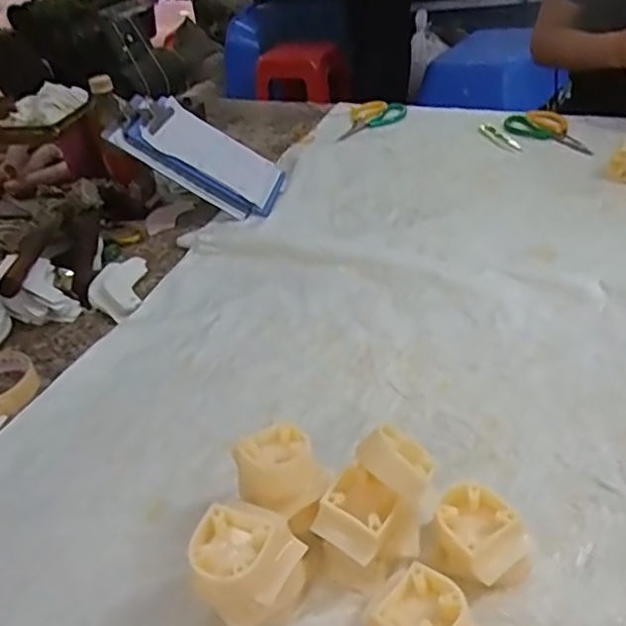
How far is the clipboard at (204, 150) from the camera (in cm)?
93.5
